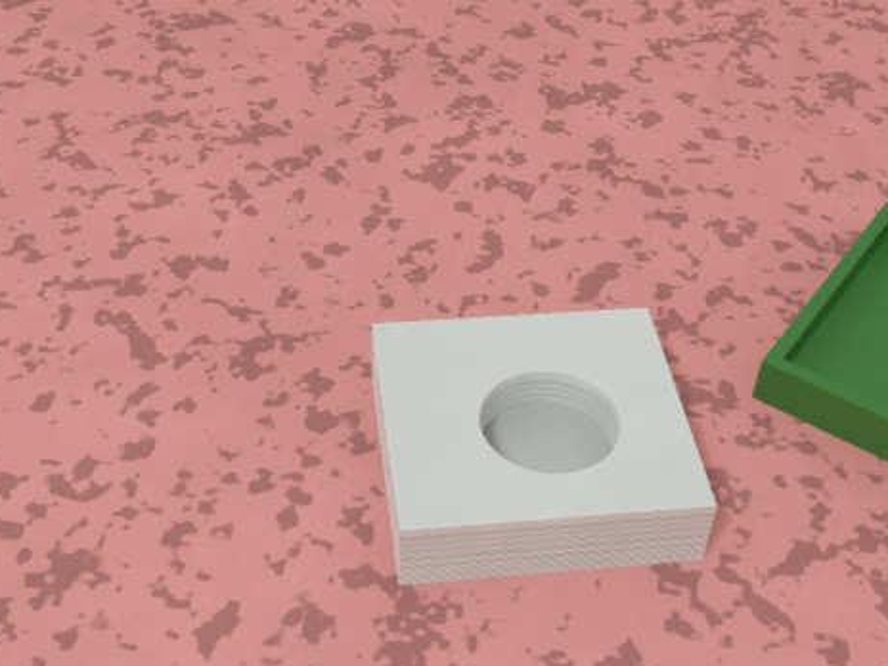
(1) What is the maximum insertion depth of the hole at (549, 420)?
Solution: 12 mm.
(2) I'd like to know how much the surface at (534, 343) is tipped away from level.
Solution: 0°.
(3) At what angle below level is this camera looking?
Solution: 43°.
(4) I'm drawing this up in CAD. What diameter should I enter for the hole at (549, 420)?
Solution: 36 mm.
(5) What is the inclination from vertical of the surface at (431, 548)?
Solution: 0°.
